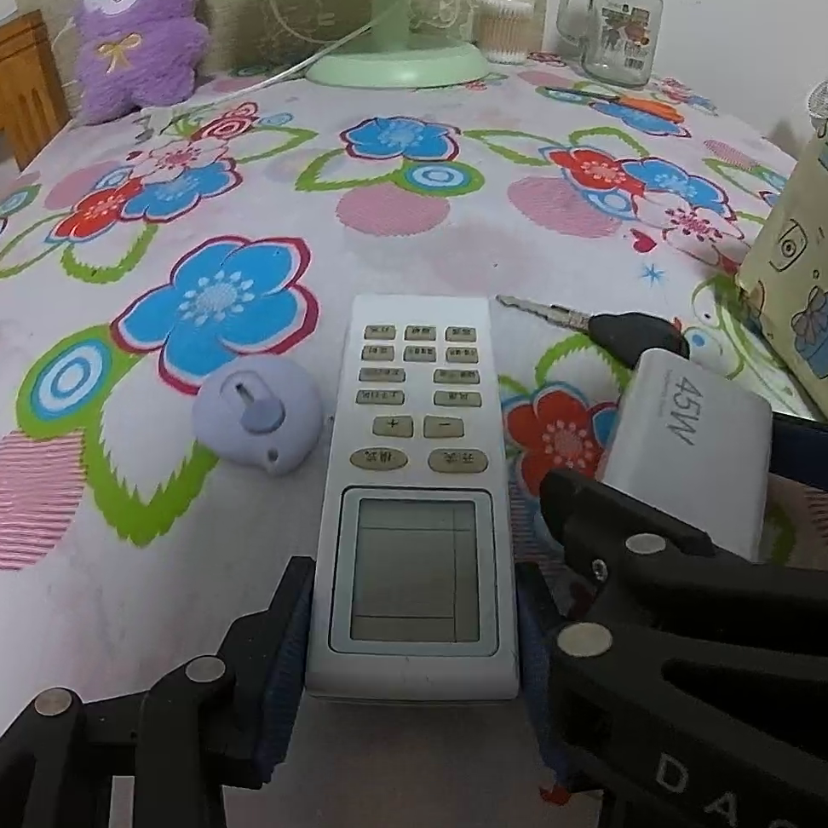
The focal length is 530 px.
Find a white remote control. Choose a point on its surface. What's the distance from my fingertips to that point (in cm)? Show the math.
Where the fingertips would meet: at (407, 572), depth ≈ 13.1 cm
White remote control: at (413, 595), depth ≈ 10.7 cm
Ahead = object depth - fingertip depth = 10.7 - 13.1 = -2.4 cm
Right of the fingertips ≈ 0.1 cm
Down from the fingertips ≈ -0.1 cm
Total distance = sqrt(ahead^2 + right^2 + down^2) = sqrt((-2.4)^2 + 0.1^2 + (-0.1)^2) = 2.4 cm
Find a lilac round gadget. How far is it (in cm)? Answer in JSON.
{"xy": [257, 411], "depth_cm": 14.8}
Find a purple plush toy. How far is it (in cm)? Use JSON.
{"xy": [144, 42], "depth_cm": 32.1}
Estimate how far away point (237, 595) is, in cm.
12.5
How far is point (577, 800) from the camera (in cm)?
9.5
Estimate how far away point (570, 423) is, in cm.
15.7
